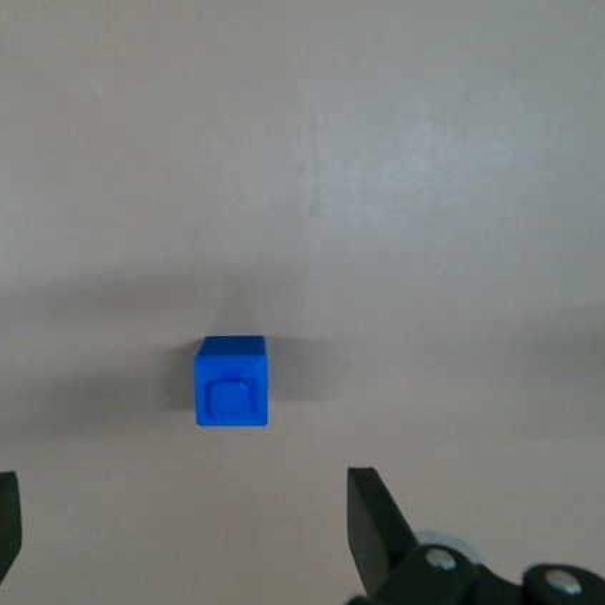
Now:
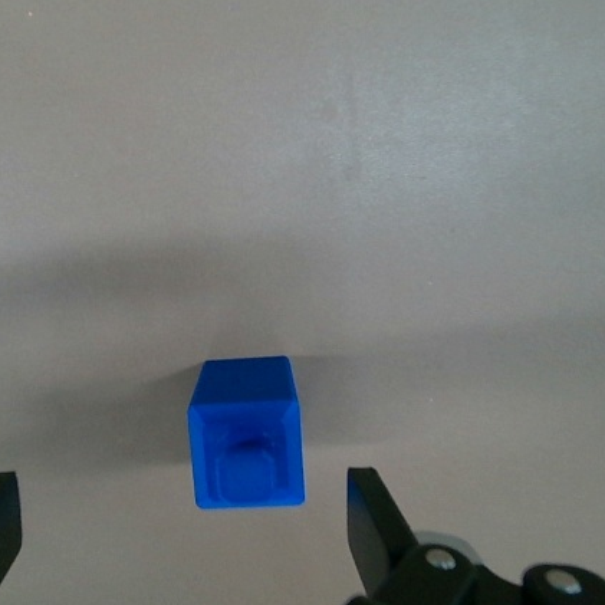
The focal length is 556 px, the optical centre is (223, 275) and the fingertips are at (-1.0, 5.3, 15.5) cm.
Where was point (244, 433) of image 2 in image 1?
[231, 375]
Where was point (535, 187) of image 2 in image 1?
[438, 228]
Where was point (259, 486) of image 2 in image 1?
[239, 407]
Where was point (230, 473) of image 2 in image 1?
[220, 397]
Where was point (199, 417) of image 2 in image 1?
[201, 365]
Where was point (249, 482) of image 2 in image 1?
[232, 403]
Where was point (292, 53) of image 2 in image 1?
[277, 128]
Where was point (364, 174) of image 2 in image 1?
[322, 212]
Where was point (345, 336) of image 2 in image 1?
[305, 324]
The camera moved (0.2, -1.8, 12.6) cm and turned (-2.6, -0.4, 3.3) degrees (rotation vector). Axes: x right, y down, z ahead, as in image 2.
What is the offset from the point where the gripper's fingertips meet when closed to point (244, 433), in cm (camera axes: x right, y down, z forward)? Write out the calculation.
Same point in image 1: (231, 375)
Lens distortion: small
Without the rotation = (231, 375) rotated by (2.6, 0.4, -3.3) degrees = (240, 348)
Parallax in y = 348 - 433 = -85 px
Pixels from centre = 348 - 275 = 73 px
Depth = (focal length * move down - pixels from centre * move ahead) / parallax = (556 * (-1.8) - 73 * 12.6) / (-85) = (-1000.8 - 919.8) / (-85) = -1920.6 / (-85) = 22.6 cm
Right of the camera = (x - centre x) * depth / focal length = (244 - 223) * 22.6 / 556 = 0.9 cm
Down from the camera = (y - centre y) * depth / focal length = (433 - 275) * 22.6 / 556 = 6.4 cm
Offset = (right, down, depth) - fingertips = (0.9, 6.4, 22.6) - (-1.0, 5.3, 15.5) = (1.9, 1.1, 7.1) cm
Is that point where the fingertips would close? no
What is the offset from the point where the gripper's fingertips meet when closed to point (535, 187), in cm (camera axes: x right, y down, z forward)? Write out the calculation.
Same point in image 1: (438, 228)
Lens distortion: small
Without the rotation = (438, 228) rotated by (2.6, 0.4, -3.3) degrees = (440, 190)
Parallax in x = 440 - 535 = -95 px
Pixels from centre = 440 - 223 = 217 px
Depth = (focal length * move right - pixels from centre * move ahead) / parallax = (556 * 0.2 - 217 * 12.6) / (-95) = (111.2 - 2734.2) / (-95) = -2623 / (-95) = 27.6 cm
Right of the camera = (x - centre x) * depth / focal length = (535 - 223) * 27.6 / 556 = 15.5 cm
Down from the camera = (y - centre y) * depth / focal length = (187 - 275) * 27.6 / 556 = -4.4 cm
Offset = (right, down, depth) - fingertips = (15.5, -4.4, 27.6) - (-1.0, 5.3, 15.5) = (16.5, -9.7, 12.1) cm
Is that point where the fingertips would close? no
